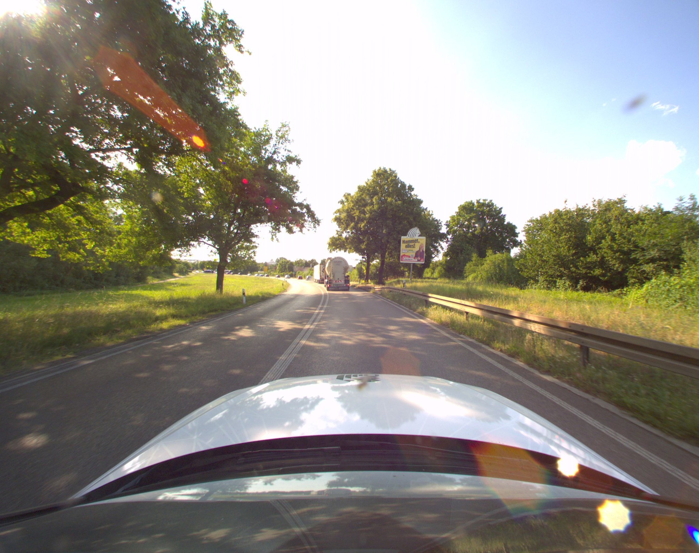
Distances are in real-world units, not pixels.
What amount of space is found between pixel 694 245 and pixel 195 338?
65.3ft

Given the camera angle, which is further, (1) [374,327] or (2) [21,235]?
(2) [21,235]

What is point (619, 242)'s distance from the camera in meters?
14.3

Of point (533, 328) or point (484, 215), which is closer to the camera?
point (533, 328)

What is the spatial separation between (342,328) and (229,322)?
14.3ft

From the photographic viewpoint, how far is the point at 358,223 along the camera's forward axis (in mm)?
30765

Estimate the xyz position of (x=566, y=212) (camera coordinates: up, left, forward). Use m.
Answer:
(4.32, -14.78, 18.23)

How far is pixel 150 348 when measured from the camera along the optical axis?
19.3ft

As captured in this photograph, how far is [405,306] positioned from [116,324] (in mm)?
11335

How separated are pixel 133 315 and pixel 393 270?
42302 mm

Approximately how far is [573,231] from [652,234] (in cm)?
454

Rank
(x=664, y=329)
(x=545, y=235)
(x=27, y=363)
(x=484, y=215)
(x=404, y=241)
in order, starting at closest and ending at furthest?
(x=664, y=329), (x=27, y=363), (x=545, y=235), (x=404, y=241), (x=484, y=215)

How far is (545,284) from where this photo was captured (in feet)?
59.5

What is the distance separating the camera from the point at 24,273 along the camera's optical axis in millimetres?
26045

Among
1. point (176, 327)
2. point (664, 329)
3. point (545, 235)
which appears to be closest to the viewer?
point (664, 329)

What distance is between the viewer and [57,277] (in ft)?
101

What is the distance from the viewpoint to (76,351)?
592 cm

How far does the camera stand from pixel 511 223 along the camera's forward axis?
50.2 metres

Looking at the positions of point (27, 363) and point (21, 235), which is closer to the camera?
point (27, 363)

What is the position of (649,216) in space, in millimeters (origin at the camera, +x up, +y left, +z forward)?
(3094, -15831, 14044)

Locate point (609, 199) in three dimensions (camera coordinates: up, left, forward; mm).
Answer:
(5089, -17422, 17898)

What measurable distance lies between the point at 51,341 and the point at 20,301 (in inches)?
871

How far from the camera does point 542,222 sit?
19.4 metres
